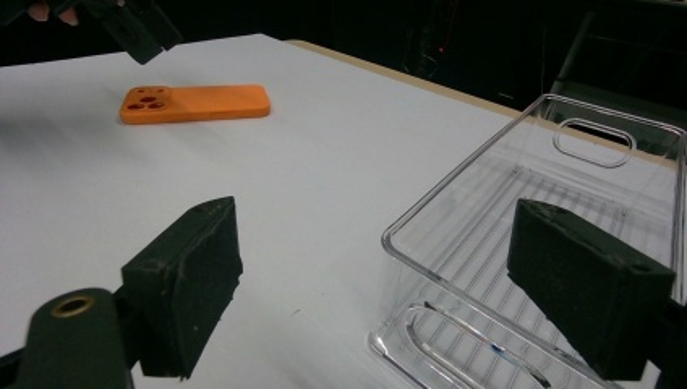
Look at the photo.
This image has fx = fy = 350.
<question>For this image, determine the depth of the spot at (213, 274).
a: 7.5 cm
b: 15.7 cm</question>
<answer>a</answer>
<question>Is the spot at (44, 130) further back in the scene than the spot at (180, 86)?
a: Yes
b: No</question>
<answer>b</answer>
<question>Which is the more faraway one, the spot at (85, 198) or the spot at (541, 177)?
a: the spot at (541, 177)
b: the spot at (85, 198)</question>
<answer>a</answer>
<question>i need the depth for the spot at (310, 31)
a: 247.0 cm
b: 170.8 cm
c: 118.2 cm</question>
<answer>b</answer>
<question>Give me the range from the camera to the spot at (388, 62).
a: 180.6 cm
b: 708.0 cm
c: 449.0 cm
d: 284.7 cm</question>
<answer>a</answer>
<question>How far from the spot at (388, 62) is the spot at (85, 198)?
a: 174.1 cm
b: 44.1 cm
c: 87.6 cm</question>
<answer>a</answer>
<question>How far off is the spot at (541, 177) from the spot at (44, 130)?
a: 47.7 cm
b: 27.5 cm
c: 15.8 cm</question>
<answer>a</answer>
